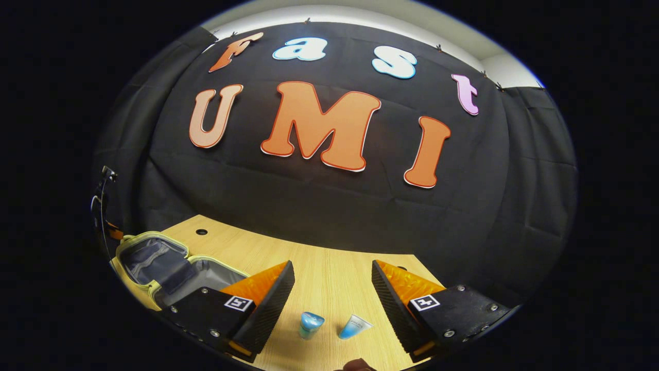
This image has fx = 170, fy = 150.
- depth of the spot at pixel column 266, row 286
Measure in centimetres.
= 9.3
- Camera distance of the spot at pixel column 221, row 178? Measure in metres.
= 0.544
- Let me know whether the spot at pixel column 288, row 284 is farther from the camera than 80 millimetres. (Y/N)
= Y
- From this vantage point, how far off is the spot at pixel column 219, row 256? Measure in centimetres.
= 41.7
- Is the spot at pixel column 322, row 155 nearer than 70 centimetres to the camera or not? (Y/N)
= Y
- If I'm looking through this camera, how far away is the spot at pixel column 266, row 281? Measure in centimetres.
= 10.1
